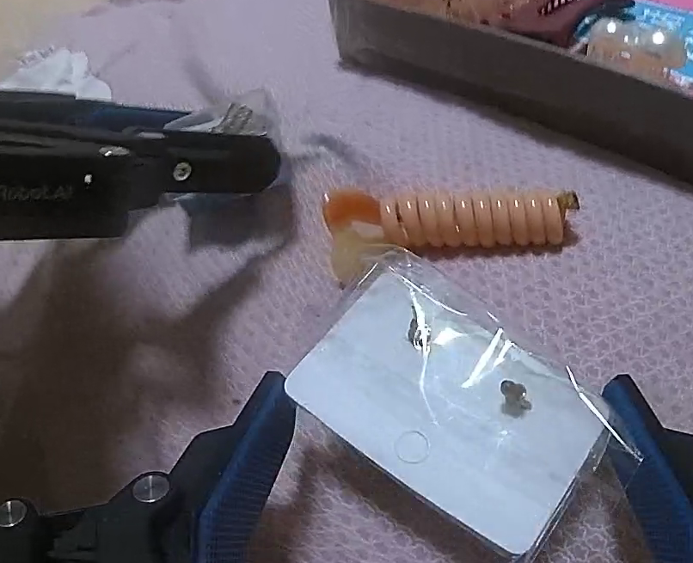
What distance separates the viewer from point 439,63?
0.21m

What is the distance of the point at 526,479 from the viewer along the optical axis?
0.10 metres

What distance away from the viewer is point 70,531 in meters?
0.07

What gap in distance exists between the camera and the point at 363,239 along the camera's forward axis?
0.17 metres

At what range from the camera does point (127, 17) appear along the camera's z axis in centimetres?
37.4

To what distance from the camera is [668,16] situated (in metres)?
0.24

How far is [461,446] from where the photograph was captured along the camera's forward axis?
0.10m

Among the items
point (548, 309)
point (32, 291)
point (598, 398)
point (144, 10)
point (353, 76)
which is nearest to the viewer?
point (598, 398)

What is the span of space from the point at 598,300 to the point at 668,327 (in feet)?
0.08

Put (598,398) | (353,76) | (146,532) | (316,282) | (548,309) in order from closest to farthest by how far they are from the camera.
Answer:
(146,532)
(598,398)
(548,309)
(316,282)
(353,76)

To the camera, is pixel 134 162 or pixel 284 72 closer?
pixel 134 162

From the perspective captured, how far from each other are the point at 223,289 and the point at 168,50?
212 mm

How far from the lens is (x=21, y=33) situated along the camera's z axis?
0.45m

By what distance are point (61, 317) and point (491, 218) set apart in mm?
166

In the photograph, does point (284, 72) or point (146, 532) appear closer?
point (146, 532)

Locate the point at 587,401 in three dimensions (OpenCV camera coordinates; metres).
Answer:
(0.051, 0.027, 0.104)

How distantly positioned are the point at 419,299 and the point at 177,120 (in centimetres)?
13.1

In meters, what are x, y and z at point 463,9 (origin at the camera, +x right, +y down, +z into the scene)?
(0.052, -0.129, 0.222)

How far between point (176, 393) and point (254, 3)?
28.6 centimetres

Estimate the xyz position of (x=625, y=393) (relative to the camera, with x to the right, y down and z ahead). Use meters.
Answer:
(0.057, 0.024, 0.098)

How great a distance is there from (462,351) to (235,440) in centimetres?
5.3

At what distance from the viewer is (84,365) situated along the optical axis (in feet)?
0.56

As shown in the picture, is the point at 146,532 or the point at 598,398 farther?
the point at 598,398
